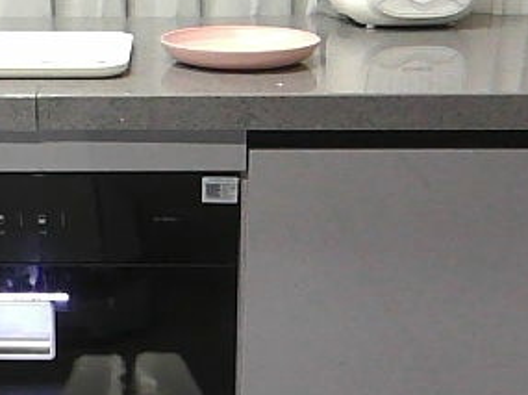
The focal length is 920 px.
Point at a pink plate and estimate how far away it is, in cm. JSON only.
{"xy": [256, 54], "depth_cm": 105.0}
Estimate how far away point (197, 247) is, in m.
1.03
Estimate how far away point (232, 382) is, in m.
1.09
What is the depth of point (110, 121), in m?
0.98
